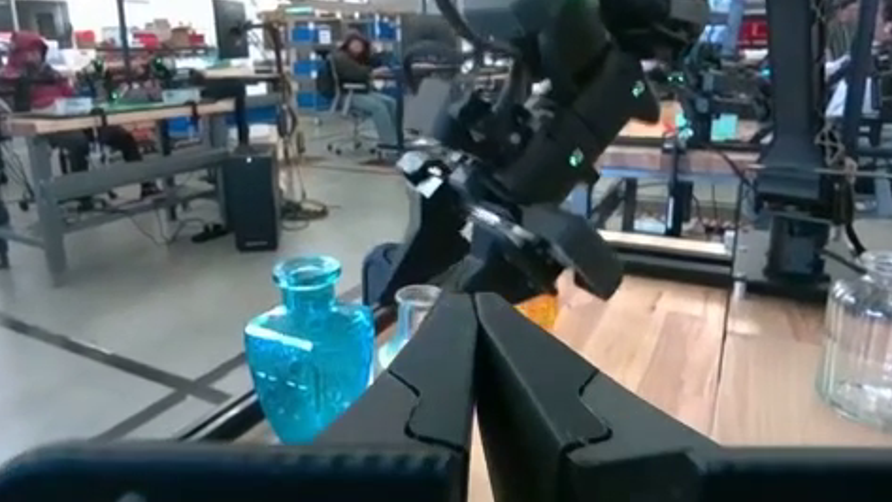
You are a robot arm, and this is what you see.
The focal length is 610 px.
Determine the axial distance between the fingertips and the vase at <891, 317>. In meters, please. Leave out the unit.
0.230
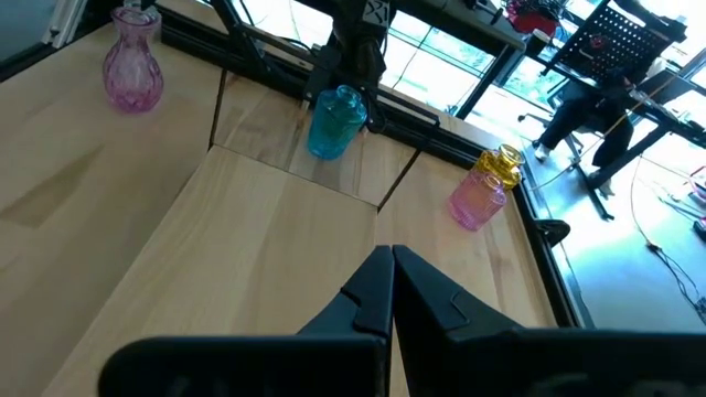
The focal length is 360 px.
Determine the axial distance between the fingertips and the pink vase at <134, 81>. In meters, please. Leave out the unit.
0.318
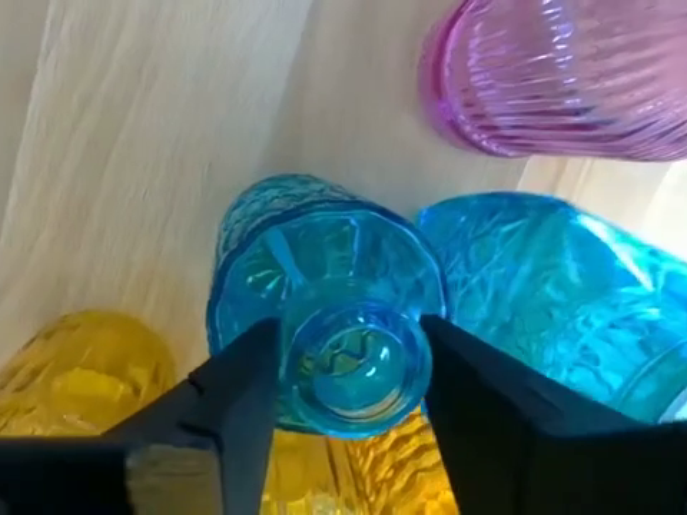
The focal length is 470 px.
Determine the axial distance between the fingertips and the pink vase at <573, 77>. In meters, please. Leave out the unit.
0.027
